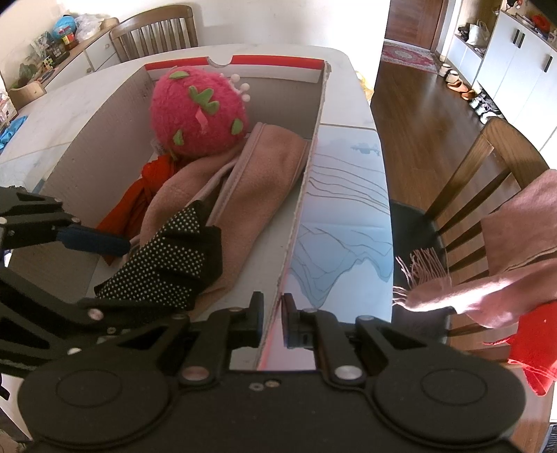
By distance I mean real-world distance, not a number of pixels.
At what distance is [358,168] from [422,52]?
3.241m

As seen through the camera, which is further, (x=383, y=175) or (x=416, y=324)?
(x=416, y=324)

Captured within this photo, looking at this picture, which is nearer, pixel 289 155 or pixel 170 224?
pixel 170 224

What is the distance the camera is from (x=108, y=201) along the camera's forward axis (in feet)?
0.851

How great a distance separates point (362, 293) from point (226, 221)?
0.142 meters

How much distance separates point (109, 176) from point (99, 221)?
5.3 cm

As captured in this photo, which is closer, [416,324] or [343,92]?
[343,92]

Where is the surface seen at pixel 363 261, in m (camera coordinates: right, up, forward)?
(0.087, -0.023, 0.244)

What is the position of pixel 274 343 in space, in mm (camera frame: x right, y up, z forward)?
(-1, -89, 209)

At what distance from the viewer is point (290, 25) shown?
0.964m

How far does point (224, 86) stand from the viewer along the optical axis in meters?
0.201

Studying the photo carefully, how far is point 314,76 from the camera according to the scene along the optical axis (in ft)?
0.778

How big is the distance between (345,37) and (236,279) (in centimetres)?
135.2

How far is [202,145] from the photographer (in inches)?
8.64

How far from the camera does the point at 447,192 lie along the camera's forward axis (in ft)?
1.866

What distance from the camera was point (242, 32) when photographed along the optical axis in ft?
3.317

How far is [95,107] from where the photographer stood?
0.428 meters

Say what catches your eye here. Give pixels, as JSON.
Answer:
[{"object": "box", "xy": [310, 181]}]
